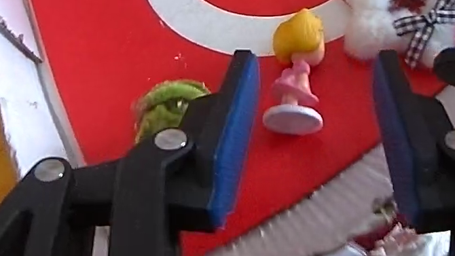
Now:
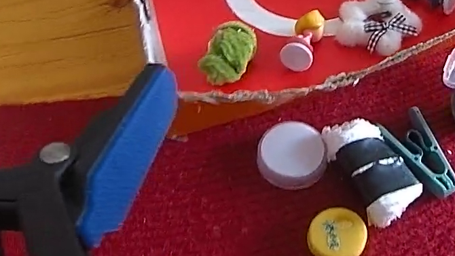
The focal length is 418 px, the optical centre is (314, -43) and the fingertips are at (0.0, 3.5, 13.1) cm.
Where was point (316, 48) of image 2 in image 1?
[317, 82]
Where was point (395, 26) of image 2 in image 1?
[446, 16]
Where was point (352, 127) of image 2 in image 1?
[422, 248]
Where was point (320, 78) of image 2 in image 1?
[339, 146]
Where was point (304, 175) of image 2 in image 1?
out of view
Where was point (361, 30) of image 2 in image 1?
[391, 33]
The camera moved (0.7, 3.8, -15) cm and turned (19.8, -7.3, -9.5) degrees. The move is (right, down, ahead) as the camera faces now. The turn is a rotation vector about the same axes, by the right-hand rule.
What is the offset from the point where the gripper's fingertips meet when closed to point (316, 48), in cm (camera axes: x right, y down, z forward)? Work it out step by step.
In image 1: (317, 82)
Lens distortion: small
With the camera's turn undone = (317, 82) rotated by (-19.8, 7.3, 9.5) degrees = (338, 270)
Parallax in y = 270 − 48 = 222 px
Pixels from centre = 270 − (-43) = 313 px
Depth = (focal length × move down − pixels from centre × move ahead) ÷ parallax = (418 × 3.8 − 313 × (-15)) ÷ 222 = (1588.4 − (-4695)) ÷ 222 = 6283.4 ÷ 222 = 28.3 cm
Right of the camera = (x − centre x) × depth ÷ focal length = (316 − 314) × 28.3 ÷ 418 = 0.1 cm
Down from the camera = (y − centre y) × depth ÷ focal length = (48 − (-43)) × 28.3 ÷ 418 = 6.2 cm
From the fingertips = (right, down, depth) − fingertips = (0.1, 6.2, 28.3) − (0.0, 3.5, 13.1) = (0.1, 2.7, 15.2) cm
Is that point where the fingertips would close? no
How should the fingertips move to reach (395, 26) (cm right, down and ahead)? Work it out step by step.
In image 1: (446, 16)
Lens distortion: small
With the camera's turn undone = (446, 16) rotated by (-19.8, 7.3, 9.5) degrees = (503, 217)
Parallax in y = 217 − 26 = 191 px
Pixels from centre = 217 − (-43) = 260 px
Depth = (focal length × move down − pixels from centre × move ahead) ÷ parallax = (418 × 3.8 − 260 × (-15)) ÷ 191 = (1588.4 − (-3900)) ÷ 191 = 5488.4 ÷ 191 = 28.7 cm
Right of the camera ≈ 5.7 cm
Down from the camera ≈ 4.9 cm
From the fingertips = (right, down, depth) − fingertips = (5.7, 4.9, 28.7) − (0.0, 3.5, 13.1) = (5.7, 1.4, 15.6) cm
Is that point where the fingertips would close? no
